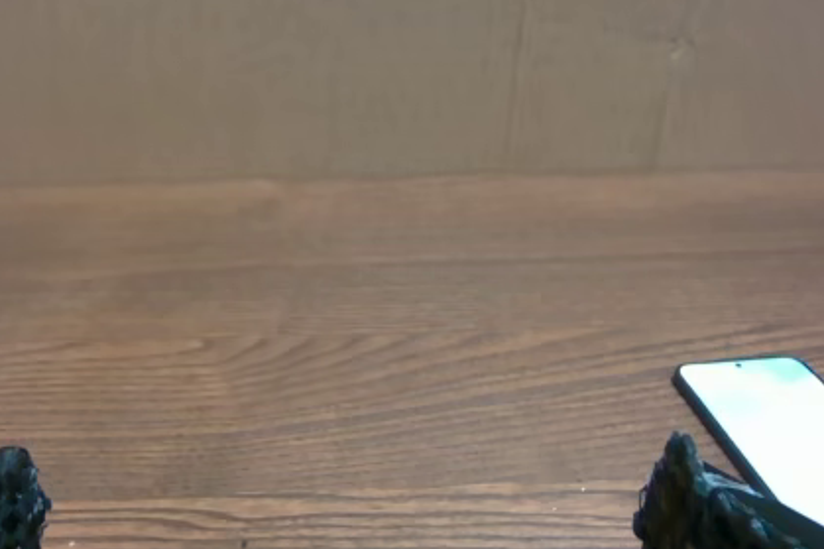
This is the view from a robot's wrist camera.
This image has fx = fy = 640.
the phone ahead of fingertips along the approach axis: 0.162 m
required lateral move for the phone: right
